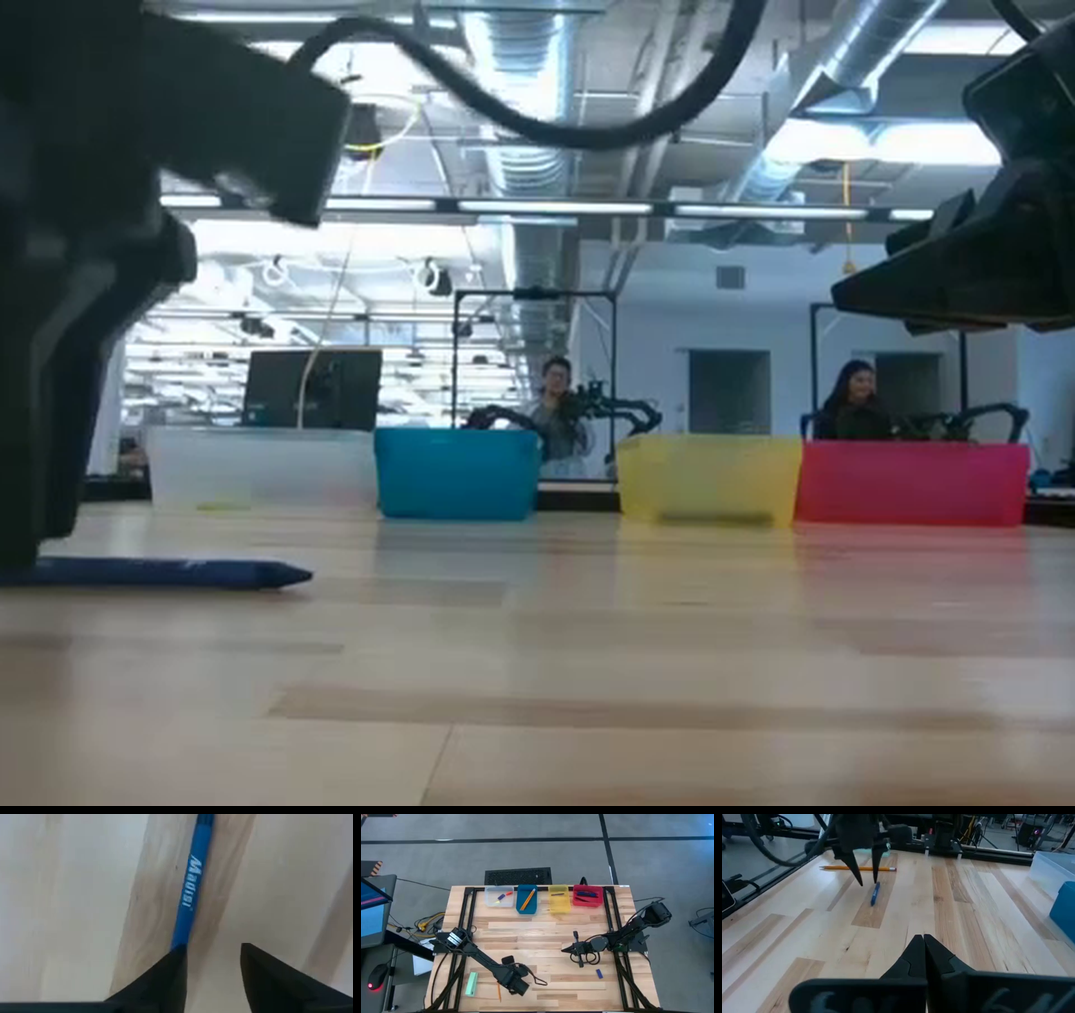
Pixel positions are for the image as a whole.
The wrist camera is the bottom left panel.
Query: pointing at the blue pen at (192, 888): required horizontal and vertical move
Result: left 0.9 cm and up 2.8 cm
Query: What is the forward (approach-axis) distance from the jaw tips to the blue pen at (192, 888)?
Result: 1.1 cm
